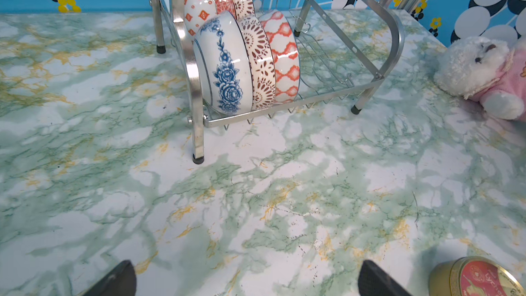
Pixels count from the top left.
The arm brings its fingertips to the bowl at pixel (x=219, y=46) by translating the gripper 2.4 cm left, 6.4 cm up and 19.1 cm forward.
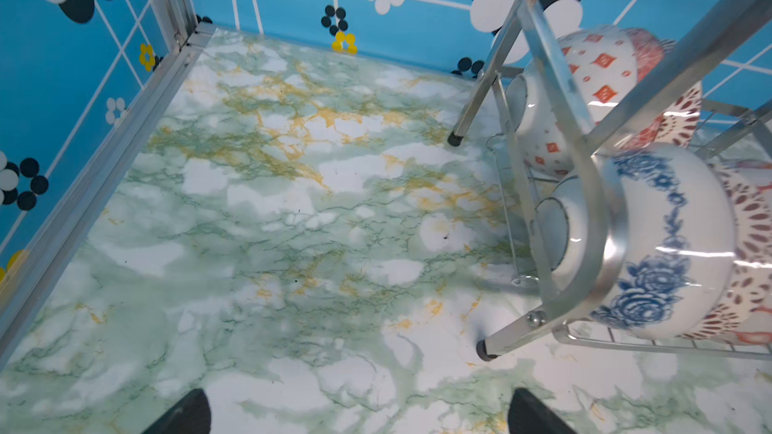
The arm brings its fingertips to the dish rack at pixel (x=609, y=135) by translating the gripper 13.0 cm right, 5.8 cm up and 9.7 cm forward.
